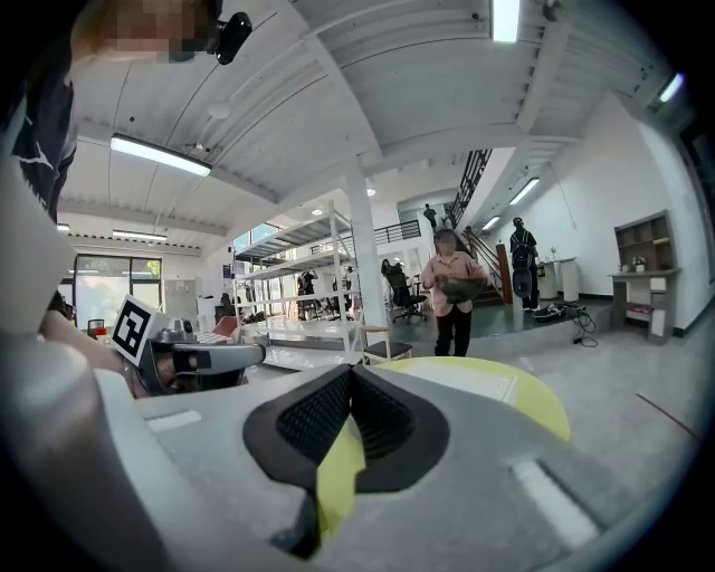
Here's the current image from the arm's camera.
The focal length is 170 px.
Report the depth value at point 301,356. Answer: I'd estimate 88.5 in.
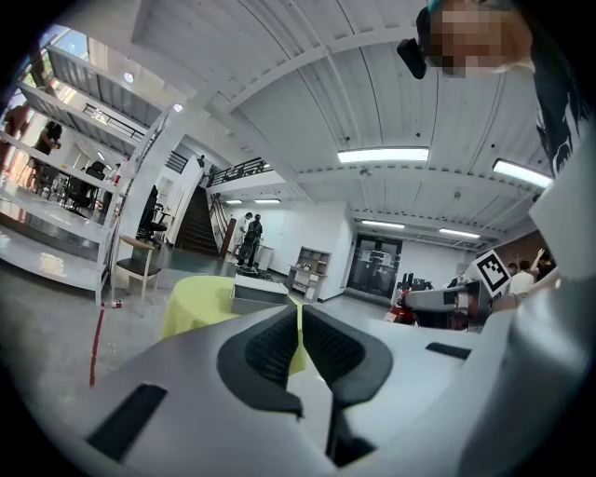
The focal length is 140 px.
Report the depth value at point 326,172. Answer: I'd estimate 109.7 in.
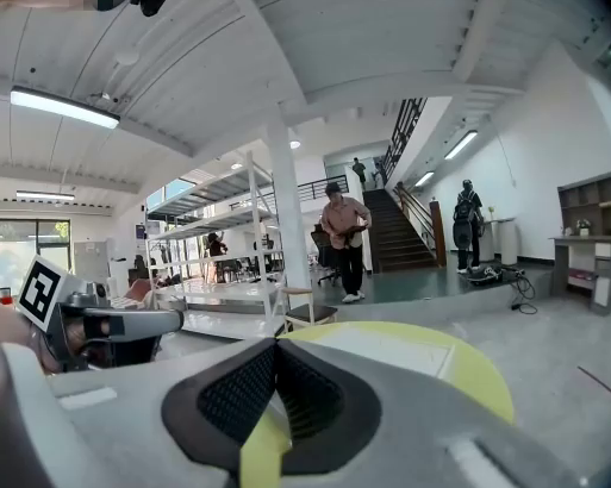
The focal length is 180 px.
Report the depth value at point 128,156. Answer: I'd estimate 76.9 in.
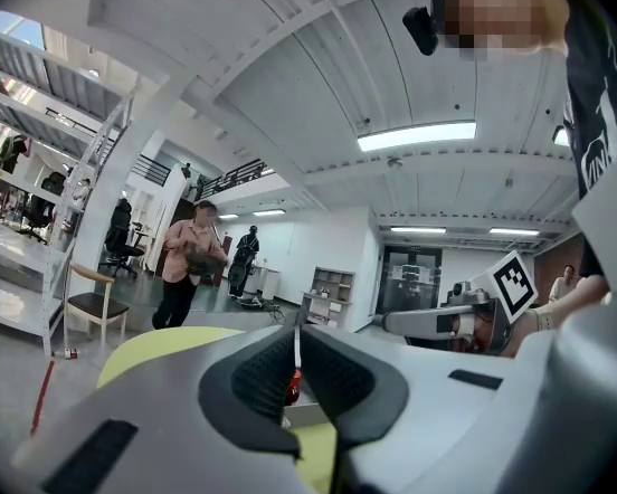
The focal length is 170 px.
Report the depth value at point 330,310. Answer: I'd estimate 118.9 in.
